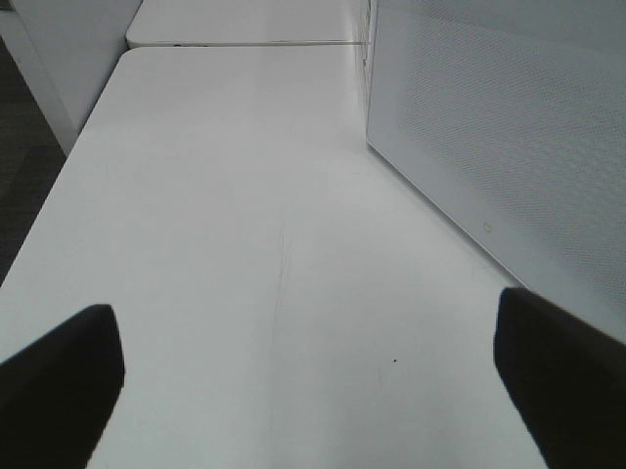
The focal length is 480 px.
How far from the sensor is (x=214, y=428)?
0.358 m

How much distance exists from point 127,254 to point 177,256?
1.91 inches

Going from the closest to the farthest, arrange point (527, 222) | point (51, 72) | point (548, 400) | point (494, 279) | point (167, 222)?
point (548, 400), point (527, 222), point (494, 279), point (167, 222), point (51, 72)

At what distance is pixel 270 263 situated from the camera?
1.494 ft

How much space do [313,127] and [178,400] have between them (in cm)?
34.4

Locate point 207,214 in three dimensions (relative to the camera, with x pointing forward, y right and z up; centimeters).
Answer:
(49.8, -10.7, -0.1)

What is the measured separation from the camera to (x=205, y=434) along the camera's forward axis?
35.5 centimetres

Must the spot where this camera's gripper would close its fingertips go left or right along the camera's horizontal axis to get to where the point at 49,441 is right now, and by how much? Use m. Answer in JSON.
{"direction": "left", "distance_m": 0.048}

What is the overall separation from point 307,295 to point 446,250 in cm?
14.0

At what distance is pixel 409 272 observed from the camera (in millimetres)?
444

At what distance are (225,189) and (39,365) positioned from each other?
439mm

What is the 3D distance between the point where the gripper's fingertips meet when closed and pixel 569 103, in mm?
266

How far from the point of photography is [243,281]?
17.44 inches

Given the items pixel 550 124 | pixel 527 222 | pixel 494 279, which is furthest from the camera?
pixel 494 279

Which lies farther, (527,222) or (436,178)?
(436,178)

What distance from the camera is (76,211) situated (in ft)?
1.663

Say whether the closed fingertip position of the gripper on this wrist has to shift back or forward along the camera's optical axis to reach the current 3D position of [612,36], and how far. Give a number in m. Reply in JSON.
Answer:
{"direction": "forward", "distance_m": 0.146}

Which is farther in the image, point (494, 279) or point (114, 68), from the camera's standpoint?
point (114, 68)

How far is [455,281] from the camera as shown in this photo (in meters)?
0.436

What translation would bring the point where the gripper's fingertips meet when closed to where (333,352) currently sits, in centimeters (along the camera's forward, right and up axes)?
(27.3, 1.8, -8.2)

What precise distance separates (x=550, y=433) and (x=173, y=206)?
1.488 feet

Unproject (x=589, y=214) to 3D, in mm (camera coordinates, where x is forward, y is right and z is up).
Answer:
(325, 186, -1)

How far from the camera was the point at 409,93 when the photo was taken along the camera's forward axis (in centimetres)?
44.7

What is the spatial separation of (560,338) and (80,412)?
9.8 centimetres

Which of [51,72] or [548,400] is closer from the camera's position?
[548,400]

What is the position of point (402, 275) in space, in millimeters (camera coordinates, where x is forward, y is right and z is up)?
(442, 84, -57)

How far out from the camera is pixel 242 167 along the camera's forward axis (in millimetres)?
545
